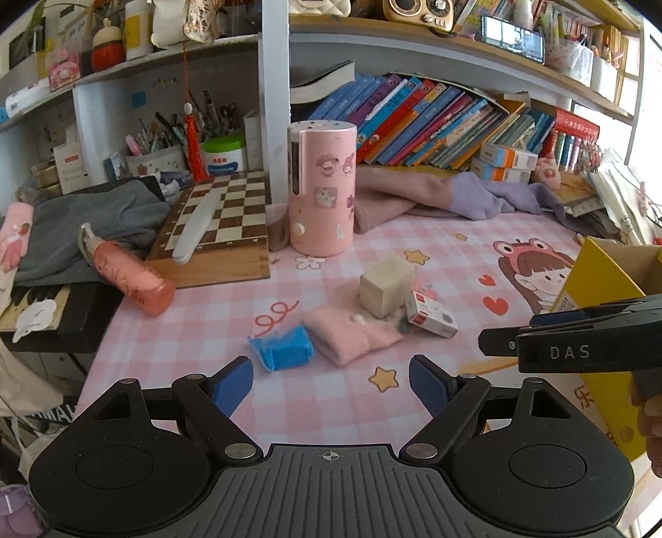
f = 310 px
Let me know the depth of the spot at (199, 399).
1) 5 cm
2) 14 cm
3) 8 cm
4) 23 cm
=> 3)
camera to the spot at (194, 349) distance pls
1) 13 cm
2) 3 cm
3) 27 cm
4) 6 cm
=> 3)
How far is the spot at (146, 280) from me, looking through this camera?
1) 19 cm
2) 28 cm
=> 2)
